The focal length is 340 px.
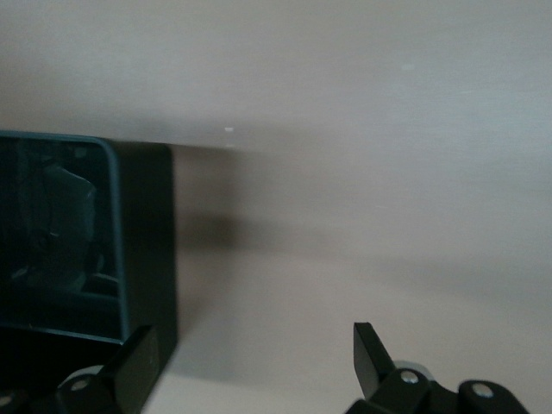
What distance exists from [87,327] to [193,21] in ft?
1.021

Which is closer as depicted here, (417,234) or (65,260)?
(417,234)

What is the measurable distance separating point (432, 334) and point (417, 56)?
0.803ft

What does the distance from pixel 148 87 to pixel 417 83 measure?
8.98 inches

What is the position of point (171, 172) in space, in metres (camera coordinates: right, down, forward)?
(-0.096, -0.033, 0.299)

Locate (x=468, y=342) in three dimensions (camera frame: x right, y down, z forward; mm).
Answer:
(176, 125, 306)

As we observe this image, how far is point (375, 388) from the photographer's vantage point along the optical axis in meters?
0.111

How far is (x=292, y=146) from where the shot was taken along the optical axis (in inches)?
11.46

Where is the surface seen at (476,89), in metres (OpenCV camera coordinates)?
(0.155, -0.093, 0.258)

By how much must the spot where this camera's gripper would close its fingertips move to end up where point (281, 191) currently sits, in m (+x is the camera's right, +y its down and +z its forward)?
(0.014, -0.075, 0.138)

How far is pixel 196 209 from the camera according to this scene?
1.030 ft

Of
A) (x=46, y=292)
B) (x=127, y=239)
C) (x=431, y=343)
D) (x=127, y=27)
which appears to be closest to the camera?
(x=127, y=239)

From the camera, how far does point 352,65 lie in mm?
269

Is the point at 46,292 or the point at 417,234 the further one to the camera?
the point at 46,292

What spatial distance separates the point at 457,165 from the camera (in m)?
0.273

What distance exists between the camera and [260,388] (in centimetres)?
35.3

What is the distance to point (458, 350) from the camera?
0.309 m

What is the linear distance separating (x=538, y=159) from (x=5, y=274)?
507 mm

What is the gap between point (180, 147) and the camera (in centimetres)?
30.4

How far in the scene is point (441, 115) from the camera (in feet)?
0.875

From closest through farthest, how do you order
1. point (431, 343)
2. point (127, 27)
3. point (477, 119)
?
point (477, 119)
point (127, 27)
point (431, 343)

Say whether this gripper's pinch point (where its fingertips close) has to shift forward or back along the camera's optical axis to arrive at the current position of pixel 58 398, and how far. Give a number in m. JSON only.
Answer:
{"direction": "back", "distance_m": 0.066}

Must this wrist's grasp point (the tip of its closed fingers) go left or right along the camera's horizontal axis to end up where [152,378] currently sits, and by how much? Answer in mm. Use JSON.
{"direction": "left", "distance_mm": 43}

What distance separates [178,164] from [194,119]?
43 mm

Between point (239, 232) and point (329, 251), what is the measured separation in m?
0.086

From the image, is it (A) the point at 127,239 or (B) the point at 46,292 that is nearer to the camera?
(A) the point at 127,239

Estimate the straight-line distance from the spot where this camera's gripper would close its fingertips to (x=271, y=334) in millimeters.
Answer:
185
